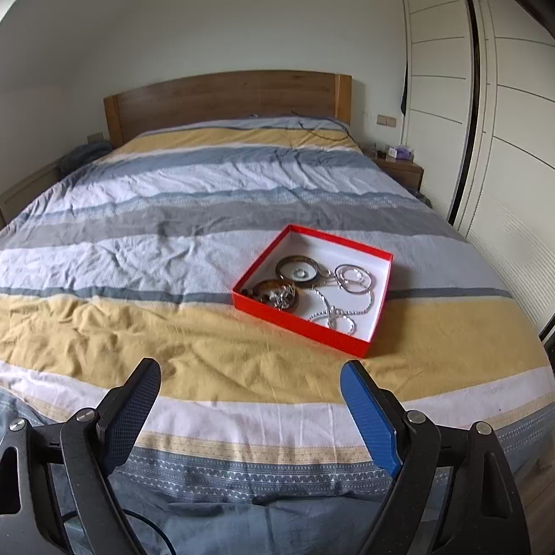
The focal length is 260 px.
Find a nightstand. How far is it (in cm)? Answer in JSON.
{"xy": [404, 172], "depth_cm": 145.7}
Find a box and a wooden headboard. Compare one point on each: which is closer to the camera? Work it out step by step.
Box: at (331, 251), depth ≈ 47.7 cm
Wooden headboard: at (229, 95), depth ≈ 147.4 cm
Compare the depths: 47.7 < 147.4
Closer: box
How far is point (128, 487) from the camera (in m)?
0.200
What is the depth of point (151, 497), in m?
0.196
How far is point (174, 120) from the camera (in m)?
1.586
